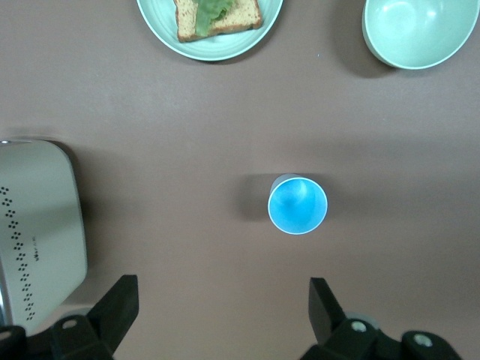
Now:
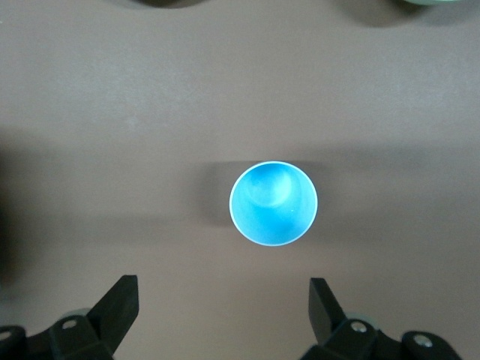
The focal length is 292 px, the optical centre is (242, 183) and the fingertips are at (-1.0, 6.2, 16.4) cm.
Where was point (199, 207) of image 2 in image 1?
[239, 207]
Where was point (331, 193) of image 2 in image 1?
[338, 192]
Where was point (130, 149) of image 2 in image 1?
[187, 165]
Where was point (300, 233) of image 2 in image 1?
[315, 225]
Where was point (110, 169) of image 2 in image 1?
[173, 179]
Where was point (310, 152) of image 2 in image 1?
[321, 166]
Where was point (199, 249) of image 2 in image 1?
[237, 238]
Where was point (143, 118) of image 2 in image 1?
[198, 143]
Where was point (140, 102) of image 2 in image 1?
[196, 131]
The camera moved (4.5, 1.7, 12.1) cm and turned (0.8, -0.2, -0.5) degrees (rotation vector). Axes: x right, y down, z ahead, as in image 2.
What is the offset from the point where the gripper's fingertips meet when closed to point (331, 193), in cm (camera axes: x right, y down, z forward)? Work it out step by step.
In image 1: (338, 192)
Lens distortion: small
Without the rotation = (338, 192) rotated by (-0.8, 0.2, 0.5) degrees = (339, 197)
Parallax in x = 339 − 331 = 8 px, too small to triangulate
Depth ≈ 33.6 cm
Right of the camera ≈ 10.4 cm
Down from the camera ≈ 1.1 cm
Offset = (right, down, depth) − fingertips = (10.4, 1.1, 33.6) − (-1.0, 6.2, 16.4) = (11.4, -5.1, 17.2) cm
Between the fingers? no
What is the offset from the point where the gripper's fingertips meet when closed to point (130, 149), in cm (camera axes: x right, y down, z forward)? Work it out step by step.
In image 1: (187, 165)
Lens distortion: small
Without the rotation = (187, 165) rotated by (-0.8, 0.2, 0.5) degrees = (188, 169)
Parallax in x = 188 − 130 = 58 px
Pixels from centre = 188 − 242 = -54 px
Depth = (focal length × move right − pixels from centre × move ahead) / parallax = (292 × 4.5 − (-54) × 12.1) / 58 = (1314 − (-653.4)) / 58 = 1967.4 / 58 = 33.9 cm
Right of the camera = (x − centre x) × depth / focal length = (130 − 242) × 33.9 / 292 = -13.0 cm
Down from the camera = (y − centre y) × depth / focal length = (149 − 183) × 33.9 / 292 = -3.9 cm
Offset = (right, down, depth) − fingertips = (-13.0, -3.9, 33.9) − (-1.0, 6.2, 16.4) = (-12.0, -10.1, 17.5) cm
Between the fingers? no
